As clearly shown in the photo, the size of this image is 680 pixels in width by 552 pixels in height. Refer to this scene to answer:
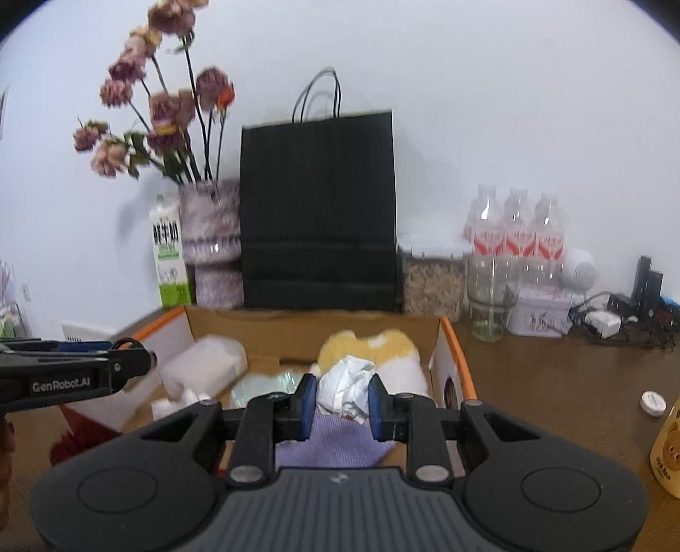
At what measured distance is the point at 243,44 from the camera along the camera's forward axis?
474mm

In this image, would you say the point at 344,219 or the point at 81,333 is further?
the point at 81,333

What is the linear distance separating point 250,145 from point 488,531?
546 mm

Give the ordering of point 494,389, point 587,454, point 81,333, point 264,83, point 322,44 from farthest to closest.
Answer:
1. point 81,333
2. point 264,83
3. point 322,44
4. point 494,389
5. point 587,454

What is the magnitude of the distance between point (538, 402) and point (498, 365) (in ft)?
0.28

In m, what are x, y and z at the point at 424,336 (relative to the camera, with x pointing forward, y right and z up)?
(0.348, 0.093, -0.034)

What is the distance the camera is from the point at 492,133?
0.46 meters

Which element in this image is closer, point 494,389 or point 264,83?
point 494,389

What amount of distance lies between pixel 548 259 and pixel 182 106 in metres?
0.66

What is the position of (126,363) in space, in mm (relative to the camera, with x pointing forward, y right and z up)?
(149, -124, -33)

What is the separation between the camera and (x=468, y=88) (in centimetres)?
43.8

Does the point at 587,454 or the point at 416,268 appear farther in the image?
the point at 416,268

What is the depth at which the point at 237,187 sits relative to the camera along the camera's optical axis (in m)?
0.52

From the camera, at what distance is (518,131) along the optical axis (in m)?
0.45

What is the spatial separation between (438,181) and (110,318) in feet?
3.27

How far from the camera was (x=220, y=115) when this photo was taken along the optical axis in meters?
0.35

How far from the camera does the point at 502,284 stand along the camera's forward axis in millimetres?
448

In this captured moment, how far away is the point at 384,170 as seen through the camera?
16.54 inches

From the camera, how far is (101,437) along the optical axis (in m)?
0.17

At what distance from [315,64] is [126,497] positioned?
0.66 m

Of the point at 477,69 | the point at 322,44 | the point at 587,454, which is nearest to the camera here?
the point at 587,454

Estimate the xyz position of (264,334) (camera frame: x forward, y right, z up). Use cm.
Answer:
(38.1, -9.5, -3.4)

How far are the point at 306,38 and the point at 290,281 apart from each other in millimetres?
493
